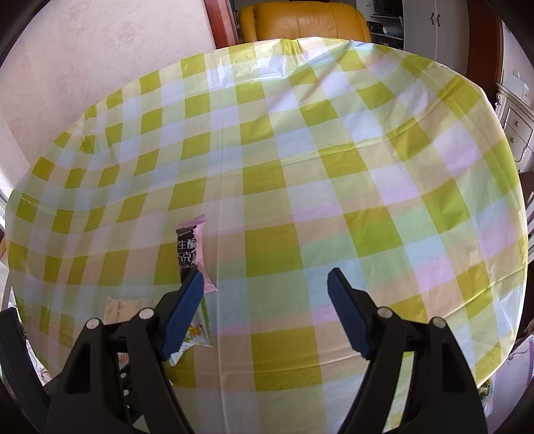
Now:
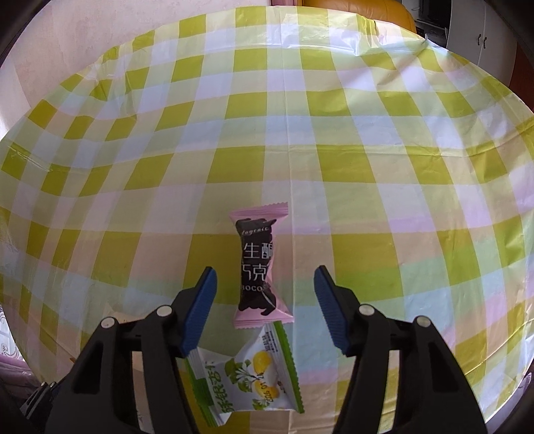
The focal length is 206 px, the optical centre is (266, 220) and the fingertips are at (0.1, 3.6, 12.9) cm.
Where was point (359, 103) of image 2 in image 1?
[282, 123]
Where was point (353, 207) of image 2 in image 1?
[264, 209]
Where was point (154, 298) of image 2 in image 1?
[137, 290]
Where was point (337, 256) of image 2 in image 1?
[248, 245]
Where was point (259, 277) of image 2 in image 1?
[186, 259]
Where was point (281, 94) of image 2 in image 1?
[220, 132]
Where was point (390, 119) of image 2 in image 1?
[308, 129]
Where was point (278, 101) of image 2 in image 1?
[218, 138]
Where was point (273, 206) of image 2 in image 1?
[199, 217]
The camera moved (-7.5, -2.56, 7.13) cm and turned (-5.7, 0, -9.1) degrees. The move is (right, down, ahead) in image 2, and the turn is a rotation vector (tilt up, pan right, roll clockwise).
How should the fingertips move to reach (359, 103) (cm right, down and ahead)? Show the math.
In image 1: (282, 123)
Lens distortion: too large to triangulate
Estimated depth ≈ 23.2 cm
Right of the camera ≈ 13.1 cm
Down from the camera ≈ -16.2 cm
Offset = (right, down, depth) − fingertips = (13.1, -16.2, 23.2) − (0.1, 3.6, 12.9) = (13.0, -19.8, 10.3) cm
Between the fingers? no
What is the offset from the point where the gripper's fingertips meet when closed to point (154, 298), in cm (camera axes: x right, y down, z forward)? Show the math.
In image 1: (137, 290)
Lens distortion: significant, but it mostly cancels in the depth
Corrected for the turn = (137, 290) rotated by (5.7, 0, 9.1) degrees = (132, 247)
Shift in y = 247 − 298 = -51 px
Pixels from centre = 247 − 220 = 27 px
Depth = (focal length × move down − pixels from centre × move ahead) ÷ shift = (206 × (-2.56) − 27 × 7.13) ÷ (-51) = (-527.36 − 192.51) ÷ (-51) = -719.87 ÷ (-51) = 14.1 cm
Right of the camera ≈ -9.1 cm
Down from the camera ≈ 6.4 cm
Offset = (right, down, depth) − fingertips = (-9.1, 6.4, 14.1) − (0.1, 3.6, 12.9) = (-9.2, 2.8, 1.2) cm
Between the fingers? no
